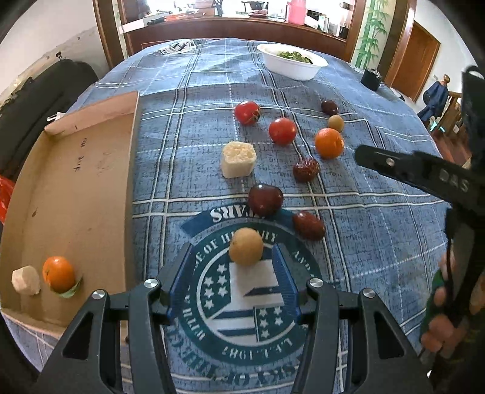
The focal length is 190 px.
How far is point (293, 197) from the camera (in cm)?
17.3
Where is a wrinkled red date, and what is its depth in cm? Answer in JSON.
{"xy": [306, 169], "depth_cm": 17.2}
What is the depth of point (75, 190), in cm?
16.4
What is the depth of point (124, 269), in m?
0.101
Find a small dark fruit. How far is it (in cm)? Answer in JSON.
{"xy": [329, 107], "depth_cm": 24.1}
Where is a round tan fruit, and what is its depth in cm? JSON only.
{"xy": [245, 247], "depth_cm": 12.9}
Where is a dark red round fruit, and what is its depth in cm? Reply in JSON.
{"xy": [265, 199], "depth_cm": 15.0}
